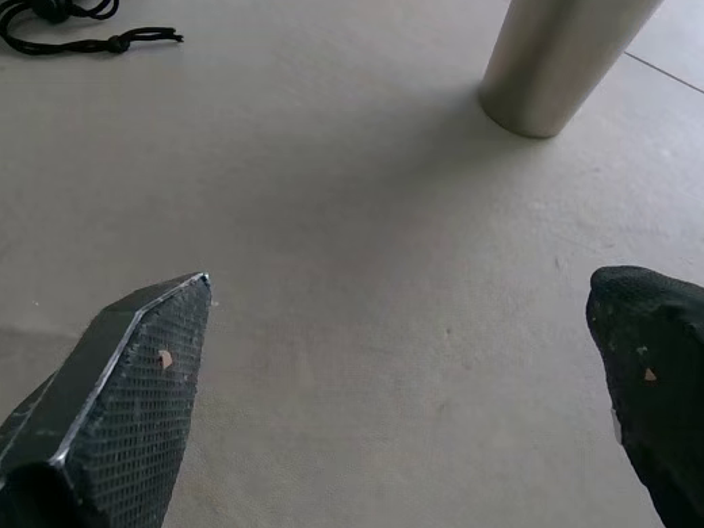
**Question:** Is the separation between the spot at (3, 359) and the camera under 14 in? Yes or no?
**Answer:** Yes

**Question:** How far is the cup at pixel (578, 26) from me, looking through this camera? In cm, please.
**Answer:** Roughly 22.8 cm from the viewpoint.

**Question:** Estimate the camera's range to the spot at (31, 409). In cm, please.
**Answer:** Depth: 6.3 cm.

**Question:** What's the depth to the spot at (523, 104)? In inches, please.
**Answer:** Around 10.3 in.

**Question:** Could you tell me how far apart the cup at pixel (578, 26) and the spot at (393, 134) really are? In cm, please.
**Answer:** They're about 9.1 cm apart.

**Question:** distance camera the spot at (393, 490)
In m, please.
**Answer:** The spot at (393, 490) sits about 0.162 m away.

